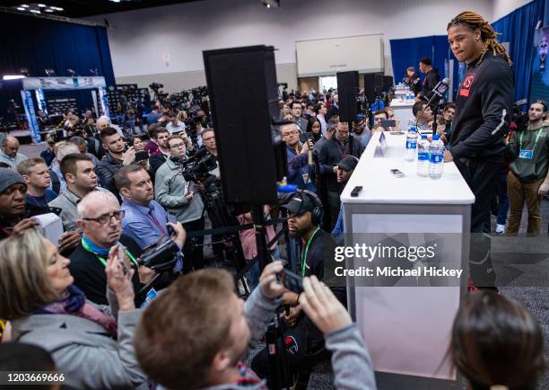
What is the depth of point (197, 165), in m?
2.65
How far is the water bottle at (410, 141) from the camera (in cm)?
262.5
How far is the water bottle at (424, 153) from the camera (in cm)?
205.1
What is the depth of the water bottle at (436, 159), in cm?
196.7
